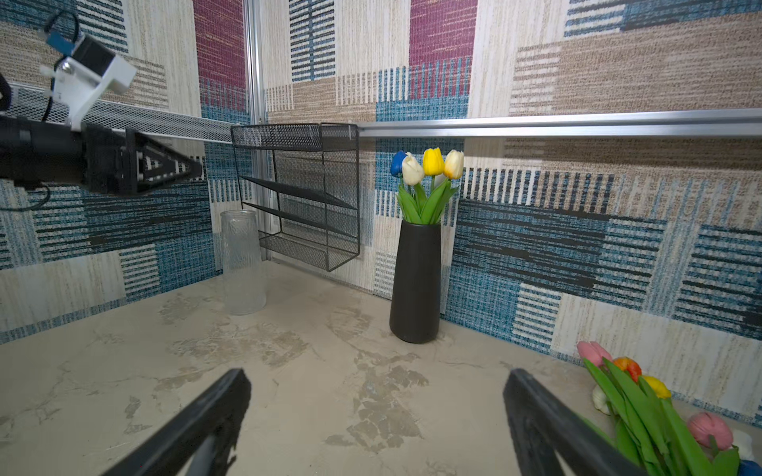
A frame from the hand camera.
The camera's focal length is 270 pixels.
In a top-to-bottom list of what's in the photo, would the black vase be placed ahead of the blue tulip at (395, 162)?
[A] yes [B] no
B
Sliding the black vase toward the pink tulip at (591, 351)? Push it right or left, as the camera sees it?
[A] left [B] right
B
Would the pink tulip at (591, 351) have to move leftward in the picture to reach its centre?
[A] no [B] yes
B
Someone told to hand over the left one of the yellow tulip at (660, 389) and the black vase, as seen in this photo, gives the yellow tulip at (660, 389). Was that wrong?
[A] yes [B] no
A
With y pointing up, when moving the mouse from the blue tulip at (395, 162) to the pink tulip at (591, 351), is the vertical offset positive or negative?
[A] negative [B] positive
A
